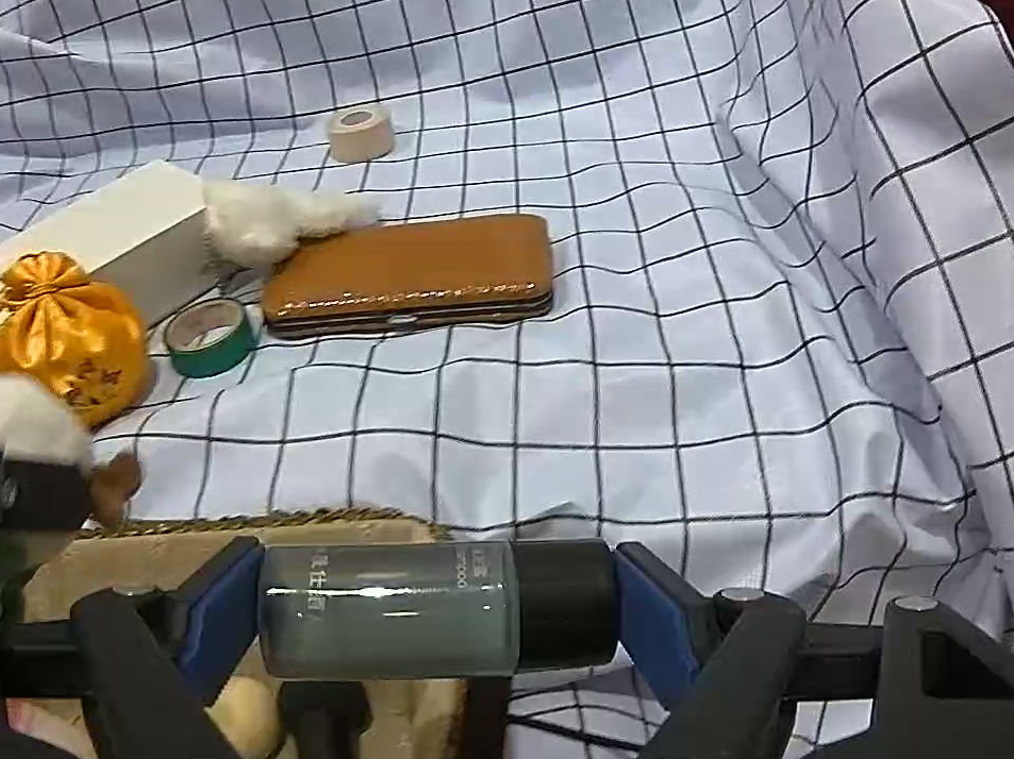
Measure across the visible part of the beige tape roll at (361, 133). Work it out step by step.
Physical span ≈ 4.6 cm
Edge pixels: (329, 139), (393, 129)
Span in the image = sqrt((393 - 329)^2 + (139 - 129)^2) = 65 px
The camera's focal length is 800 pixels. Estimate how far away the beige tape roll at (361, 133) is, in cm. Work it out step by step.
Distance from the camera = focal length * physical span / span in the image = 800 * 4.6 / 65 = 56.6 cm
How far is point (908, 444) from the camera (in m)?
0.28
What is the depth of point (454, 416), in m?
0.34
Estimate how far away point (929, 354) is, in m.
0.27
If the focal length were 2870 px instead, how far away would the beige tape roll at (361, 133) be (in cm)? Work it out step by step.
Distance from the camera = focal length * physical span / span in the image = 2870 * 4.6 / 65 = 203.1 cm
